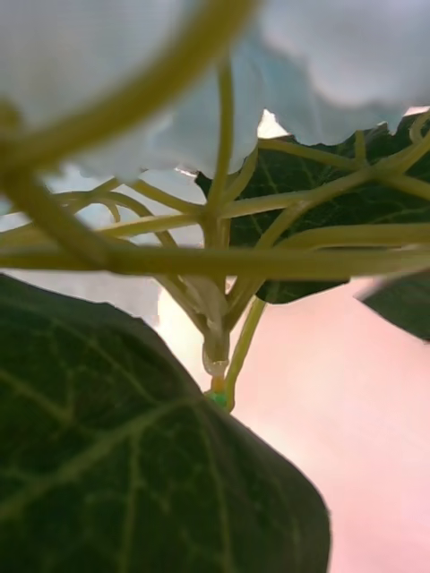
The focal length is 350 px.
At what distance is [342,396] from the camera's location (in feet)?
0.505

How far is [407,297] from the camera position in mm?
140

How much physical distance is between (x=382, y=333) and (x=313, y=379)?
35mm

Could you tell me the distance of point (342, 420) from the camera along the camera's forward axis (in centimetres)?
15.4

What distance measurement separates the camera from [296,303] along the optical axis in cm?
15.9

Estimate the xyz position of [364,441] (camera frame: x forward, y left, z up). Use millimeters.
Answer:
(152, -67, -67)

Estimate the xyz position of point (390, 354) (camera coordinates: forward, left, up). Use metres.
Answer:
(0.147, -0.076, -0.028)

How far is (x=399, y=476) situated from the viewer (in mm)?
148

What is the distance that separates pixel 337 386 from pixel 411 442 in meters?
0.037

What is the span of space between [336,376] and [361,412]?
0.018 meters

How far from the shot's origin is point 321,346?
156mm

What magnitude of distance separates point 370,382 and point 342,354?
0.016 m

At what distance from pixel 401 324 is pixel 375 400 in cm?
3.5

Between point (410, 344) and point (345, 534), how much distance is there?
0.298 feet

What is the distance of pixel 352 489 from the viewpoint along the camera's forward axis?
0.154 metres

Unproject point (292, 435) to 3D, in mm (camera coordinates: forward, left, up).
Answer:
(161, -38, -68)

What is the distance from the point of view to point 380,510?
151 mm

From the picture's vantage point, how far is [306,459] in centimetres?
16.0
